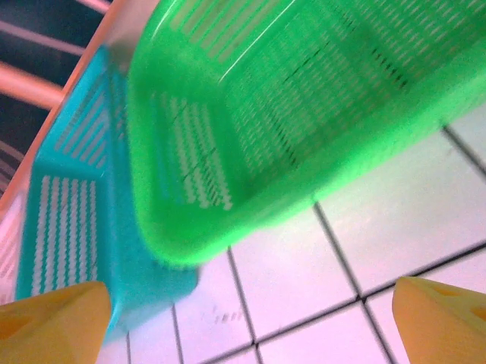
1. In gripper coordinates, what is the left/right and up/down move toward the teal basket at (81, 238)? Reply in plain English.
To center the teal basket at (81, 238) on the tool axis, the gripper moves 247 millimetres to the left and 201 millimetres down.
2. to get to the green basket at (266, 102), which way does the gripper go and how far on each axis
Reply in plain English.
20 millimetres to the right, 13 millimetres up and 236 millimetres forward in the gripper frame.
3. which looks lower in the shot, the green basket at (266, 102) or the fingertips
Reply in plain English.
The fingertips are lower in the shot.
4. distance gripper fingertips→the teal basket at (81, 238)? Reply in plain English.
Roughly 436 millimetres.
